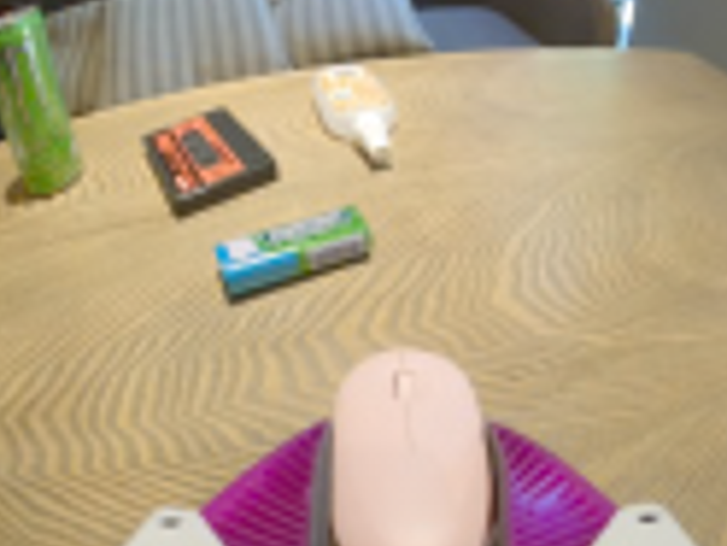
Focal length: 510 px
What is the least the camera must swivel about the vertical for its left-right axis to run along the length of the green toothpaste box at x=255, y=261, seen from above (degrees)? about 24 degrees
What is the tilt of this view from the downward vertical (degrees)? about 46 degrees
